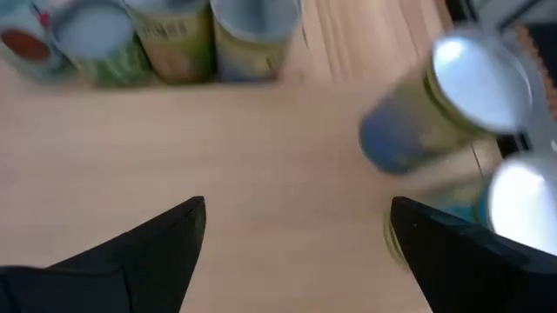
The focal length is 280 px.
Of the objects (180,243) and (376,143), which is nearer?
(180,243)

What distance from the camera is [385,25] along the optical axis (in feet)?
1.146

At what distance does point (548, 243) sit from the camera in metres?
0.136

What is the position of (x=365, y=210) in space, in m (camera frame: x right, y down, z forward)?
(0.073, 0.043, 0.228)

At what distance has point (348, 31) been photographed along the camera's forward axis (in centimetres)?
33.8

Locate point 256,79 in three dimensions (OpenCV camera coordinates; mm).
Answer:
(-17, -67, 244)

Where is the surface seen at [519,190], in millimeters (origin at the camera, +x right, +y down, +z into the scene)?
(121, 17, 139)

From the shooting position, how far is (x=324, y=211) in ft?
0.731

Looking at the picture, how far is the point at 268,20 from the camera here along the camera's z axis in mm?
206

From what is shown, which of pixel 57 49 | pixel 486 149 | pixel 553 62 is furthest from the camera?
pixel 553 62

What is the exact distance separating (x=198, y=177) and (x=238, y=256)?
6.5cm

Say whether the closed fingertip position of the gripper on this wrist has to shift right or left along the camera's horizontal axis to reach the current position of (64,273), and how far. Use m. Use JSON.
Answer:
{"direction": "left", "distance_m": 0.043}

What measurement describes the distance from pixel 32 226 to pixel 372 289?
243mm

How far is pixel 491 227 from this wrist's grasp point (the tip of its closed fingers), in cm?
9.5

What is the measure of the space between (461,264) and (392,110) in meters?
0.147

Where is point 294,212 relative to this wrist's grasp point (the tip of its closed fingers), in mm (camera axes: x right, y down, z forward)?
(4, 24, 110)

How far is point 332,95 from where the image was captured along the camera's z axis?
0.846 ft

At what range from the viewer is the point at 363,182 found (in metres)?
0.236

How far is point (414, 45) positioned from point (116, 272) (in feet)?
1.277

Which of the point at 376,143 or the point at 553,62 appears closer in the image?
the point at 376,143

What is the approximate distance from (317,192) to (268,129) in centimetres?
6.6

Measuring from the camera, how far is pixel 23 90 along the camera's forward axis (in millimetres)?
259

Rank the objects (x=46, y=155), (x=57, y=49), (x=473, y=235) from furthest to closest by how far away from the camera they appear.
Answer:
(x=57, y=49) > (x=46, y=155) > (x=473, y=235)

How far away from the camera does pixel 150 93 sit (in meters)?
0.231

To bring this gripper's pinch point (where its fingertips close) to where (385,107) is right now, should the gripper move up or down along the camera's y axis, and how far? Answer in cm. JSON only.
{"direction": "up", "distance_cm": 5.6}

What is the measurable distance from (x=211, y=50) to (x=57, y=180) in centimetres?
15.7

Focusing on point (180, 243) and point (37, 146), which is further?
point (37, 146)
